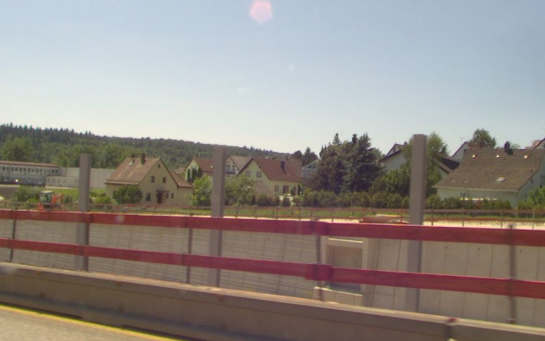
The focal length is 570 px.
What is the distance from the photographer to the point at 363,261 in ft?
111

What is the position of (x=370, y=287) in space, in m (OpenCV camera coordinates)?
(5.90, 6.77, 33.76)

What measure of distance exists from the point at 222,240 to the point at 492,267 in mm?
21299

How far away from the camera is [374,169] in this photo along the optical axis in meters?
79.0

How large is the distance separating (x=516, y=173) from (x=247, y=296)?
39160 millimetres

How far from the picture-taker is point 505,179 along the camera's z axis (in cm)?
6228

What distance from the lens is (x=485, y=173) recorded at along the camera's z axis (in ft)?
214

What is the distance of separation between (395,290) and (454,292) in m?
3.45

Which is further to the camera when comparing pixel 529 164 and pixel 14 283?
pixel 529 164

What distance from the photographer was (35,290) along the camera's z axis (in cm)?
745

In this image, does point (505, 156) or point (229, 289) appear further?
point (505, 156)

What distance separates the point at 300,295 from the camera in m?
36.3

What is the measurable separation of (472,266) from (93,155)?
22183 mm

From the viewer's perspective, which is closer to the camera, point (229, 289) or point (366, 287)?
point (366, 287)

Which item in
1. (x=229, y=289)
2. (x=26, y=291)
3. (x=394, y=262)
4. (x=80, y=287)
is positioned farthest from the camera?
(x=229, y=289)

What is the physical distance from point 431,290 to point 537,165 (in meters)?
39.5

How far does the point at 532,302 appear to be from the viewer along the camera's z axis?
2868 cm

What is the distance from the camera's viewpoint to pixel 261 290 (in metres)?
38.1

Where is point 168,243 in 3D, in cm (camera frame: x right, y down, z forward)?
(-788, 541, 4393)

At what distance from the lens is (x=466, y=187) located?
203 ft

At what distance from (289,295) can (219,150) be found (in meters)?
24.6

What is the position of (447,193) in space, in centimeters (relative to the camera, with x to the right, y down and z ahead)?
(1994, 248, 6390)

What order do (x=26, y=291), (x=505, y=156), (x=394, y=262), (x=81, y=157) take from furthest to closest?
1. (x=505, y=156)
2. (x=394, y=262)
3. (x=81, y=157)
4. (x=26, y=291)
